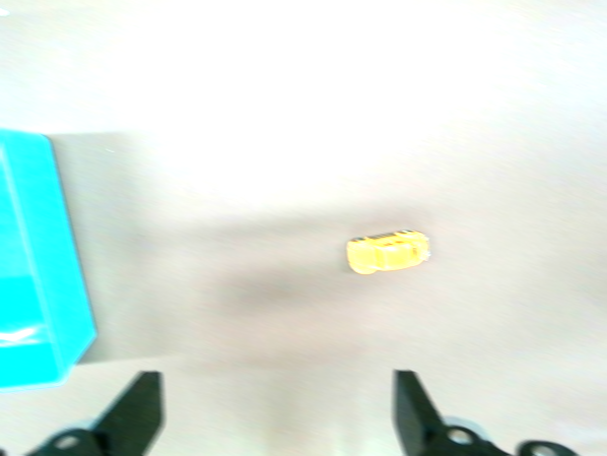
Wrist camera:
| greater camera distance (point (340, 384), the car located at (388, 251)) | Point (340, 384). |
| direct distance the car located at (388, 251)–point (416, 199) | 8.9 cm. |
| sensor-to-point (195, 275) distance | 57.4 cm. |
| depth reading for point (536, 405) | 64.1 cm. |
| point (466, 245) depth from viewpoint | 57.4 cm. |
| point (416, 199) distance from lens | 55.7 cm. |
